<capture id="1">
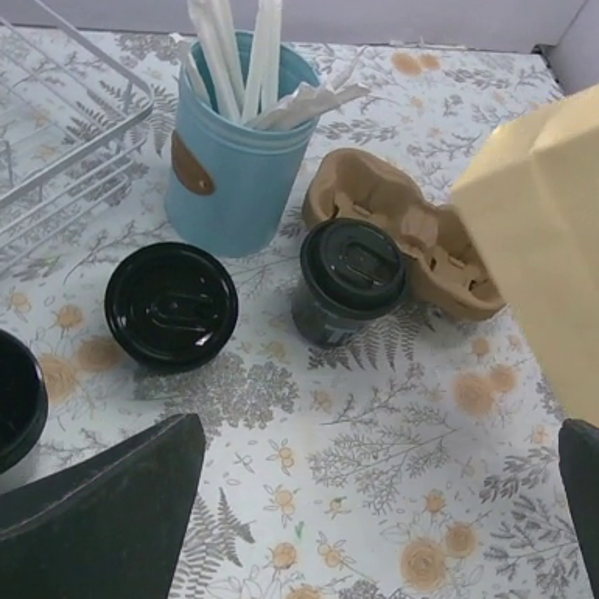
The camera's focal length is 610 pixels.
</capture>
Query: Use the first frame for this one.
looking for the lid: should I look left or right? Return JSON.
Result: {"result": "left"}
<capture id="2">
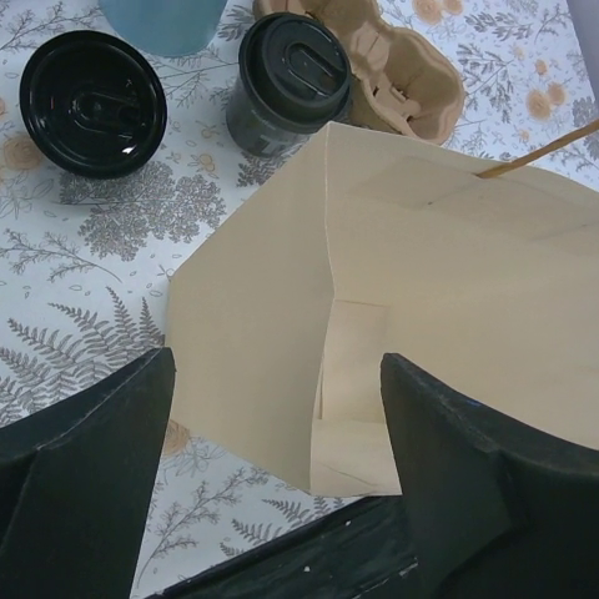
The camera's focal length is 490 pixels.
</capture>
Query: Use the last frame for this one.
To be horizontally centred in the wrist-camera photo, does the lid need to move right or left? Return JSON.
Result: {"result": "right"}
